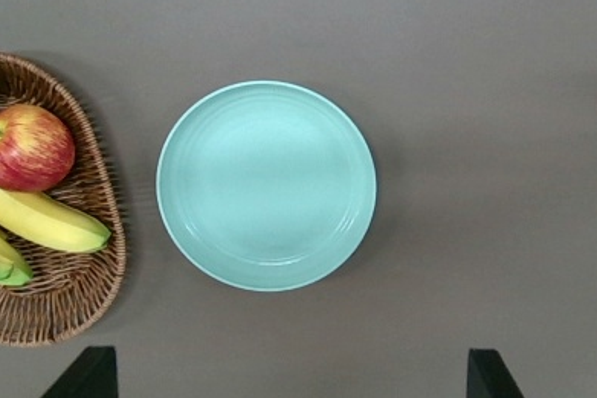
> From this view, does the pale mint-green plate at pixel (x=266, y=186) appear wider than 10 inches?
no
> If the brown wicker basket at pixel (x=69, y=301) were slid to the pale mint-green plate at pixel (x=266, y=186), which way would it move in the image, down or up?
up
> From the camera's view, does the brown wicker basket at pixel (x=69, y=301) sit to the right or to the left of the pale mint-green plate at pixel (x=266, y=186)?
left
